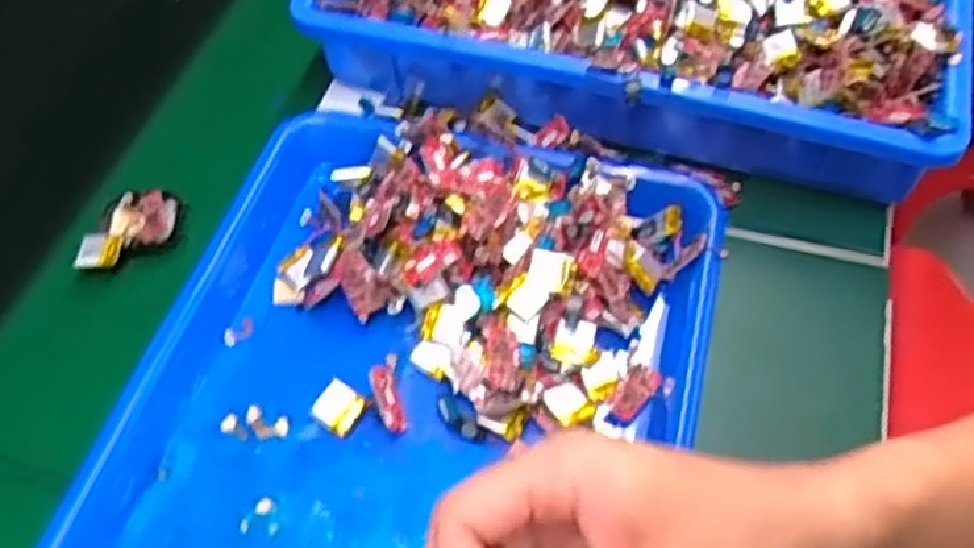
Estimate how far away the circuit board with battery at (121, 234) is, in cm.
50.6
